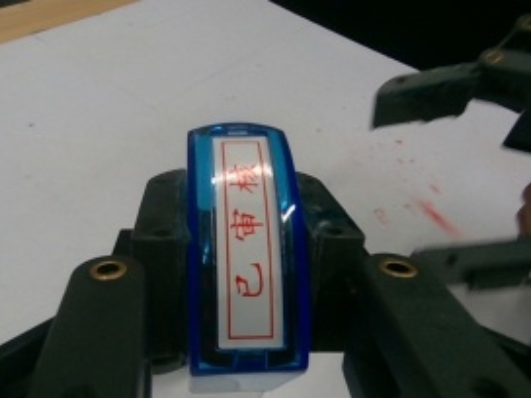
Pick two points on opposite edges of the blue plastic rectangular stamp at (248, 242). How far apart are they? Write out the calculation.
Physical size ≈ 5.8 cm
Edge pixels: (248, 123), (248, 371)
Size in pixels = 371 - 123 = 248 px
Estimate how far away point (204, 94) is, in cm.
36.7
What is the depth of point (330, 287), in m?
0.086
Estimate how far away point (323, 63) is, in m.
0.439
